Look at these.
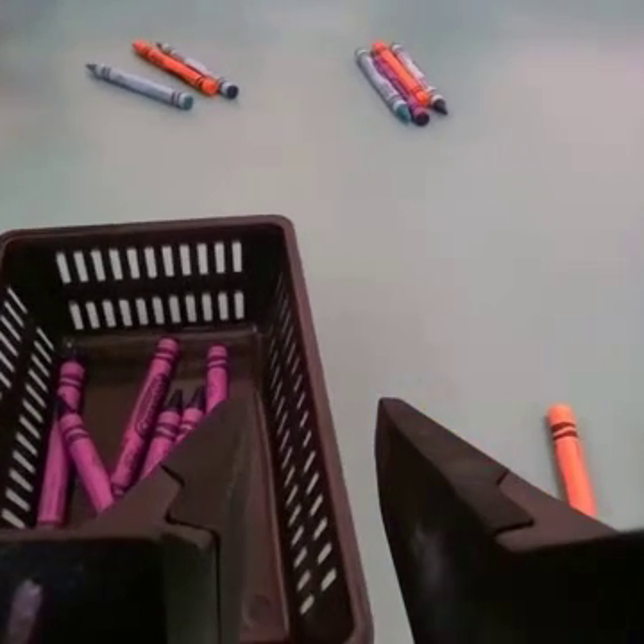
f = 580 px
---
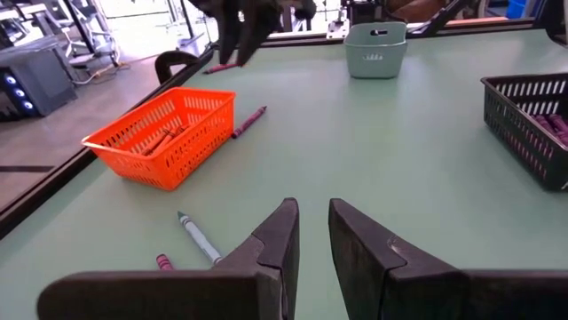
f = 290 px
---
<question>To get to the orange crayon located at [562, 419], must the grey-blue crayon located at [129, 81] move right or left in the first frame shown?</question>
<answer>Right</answer>
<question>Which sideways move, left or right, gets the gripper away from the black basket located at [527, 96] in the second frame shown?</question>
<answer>Left</answer>
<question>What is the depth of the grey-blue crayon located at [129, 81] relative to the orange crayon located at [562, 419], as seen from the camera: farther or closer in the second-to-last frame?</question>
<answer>Farther</answer>
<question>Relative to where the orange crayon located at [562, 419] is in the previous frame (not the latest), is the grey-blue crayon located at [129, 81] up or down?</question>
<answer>Up</answer>
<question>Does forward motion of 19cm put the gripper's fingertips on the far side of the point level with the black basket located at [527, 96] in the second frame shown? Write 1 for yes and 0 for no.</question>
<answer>0</answer>
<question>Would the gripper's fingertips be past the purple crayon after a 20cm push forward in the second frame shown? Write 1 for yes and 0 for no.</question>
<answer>0</answer>
